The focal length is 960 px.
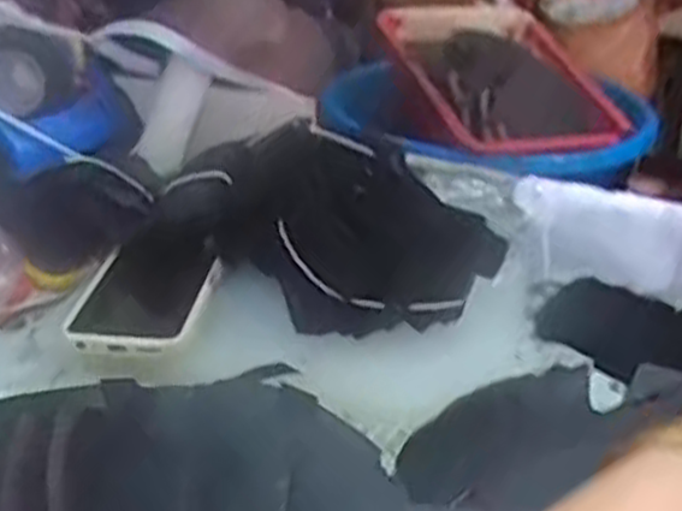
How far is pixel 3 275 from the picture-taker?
25.82 inches

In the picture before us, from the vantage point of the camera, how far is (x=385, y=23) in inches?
68.89

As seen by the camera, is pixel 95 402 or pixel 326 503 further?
pixel 95 402

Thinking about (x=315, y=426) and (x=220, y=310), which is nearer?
(x=315, y=426)

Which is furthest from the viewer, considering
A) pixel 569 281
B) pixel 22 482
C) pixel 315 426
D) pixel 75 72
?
pixel 75 72

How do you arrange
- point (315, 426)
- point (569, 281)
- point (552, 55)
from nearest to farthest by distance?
1. point (315, 426)
2. point (569, 281)
3. point (552, 55)

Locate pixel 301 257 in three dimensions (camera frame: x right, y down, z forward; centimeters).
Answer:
(-2.5, 0.2, 61.1)

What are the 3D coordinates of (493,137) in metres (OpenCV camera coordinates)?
(0.233, -0.180, 1.477)

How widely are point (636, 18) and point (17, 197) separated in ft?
6.375

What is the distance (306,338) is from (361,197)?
95mm

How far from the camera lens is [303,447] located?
422 millimetres

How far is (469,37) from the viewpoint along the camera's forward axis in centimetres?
161.1

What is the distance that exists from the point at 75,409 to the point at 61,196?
0.270 m

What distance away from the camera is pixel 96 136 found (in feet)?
2.788

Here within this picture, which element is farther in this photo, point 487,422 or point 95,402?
point 487,422

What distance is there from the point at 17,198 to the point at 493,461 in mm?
379

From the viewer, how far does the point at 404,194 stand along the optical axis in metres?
0.611

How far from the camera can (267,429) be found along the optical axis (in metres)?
0.423

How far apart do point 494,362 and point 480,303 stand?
0.047 metres

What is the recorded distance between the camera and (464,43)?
1631 millimetres

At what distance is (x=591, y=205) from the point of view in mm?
671

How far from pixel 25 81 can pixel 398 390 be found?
1.425 feet

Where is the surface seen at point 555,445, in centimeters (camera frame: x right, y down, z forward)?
(11.6, 10.3, 52.6)
